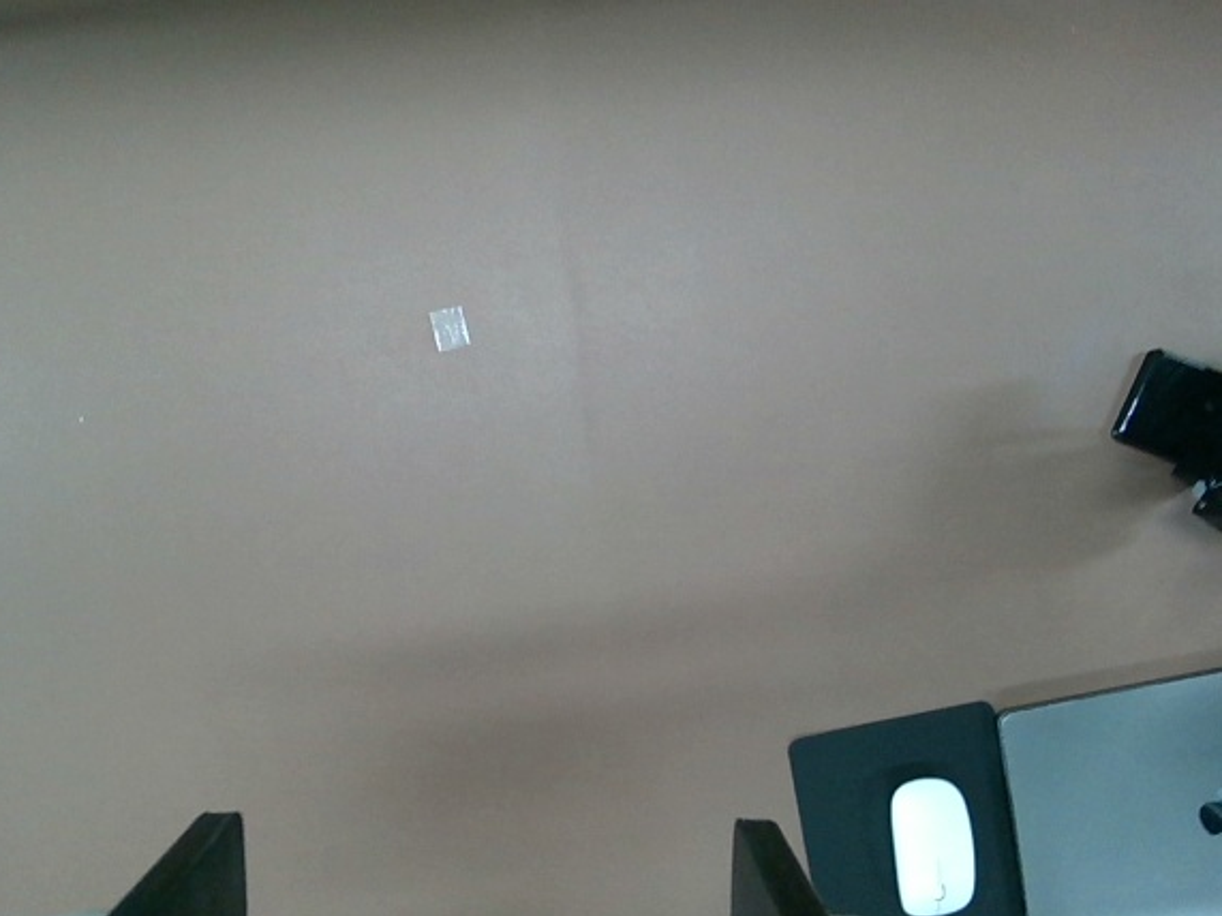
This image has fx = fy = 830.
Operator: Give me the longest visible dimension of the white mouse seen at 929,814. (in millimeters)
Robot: Approx. 111 mm.
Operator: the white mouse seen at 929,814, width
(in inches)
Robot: Approx. 2.3 in.
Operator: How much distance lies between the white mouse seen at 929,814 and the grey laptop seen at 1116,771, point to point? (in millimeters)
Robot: Approx. 149 mm.
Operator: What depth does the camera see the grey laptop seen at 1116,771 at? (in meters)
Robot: Approx. 0.636 m.
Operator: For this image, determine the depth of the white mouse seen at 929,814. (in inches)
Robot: Approx. 25.0 in.
